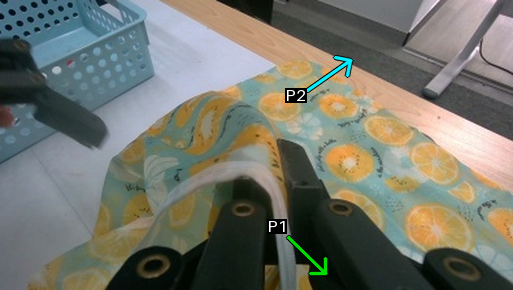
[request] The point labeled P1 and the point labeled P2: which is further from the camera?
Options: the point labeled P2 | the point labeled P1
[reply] the point labeled P2
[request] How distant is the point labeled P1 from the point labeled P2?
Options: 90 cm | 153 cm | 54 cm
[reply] 153 cm
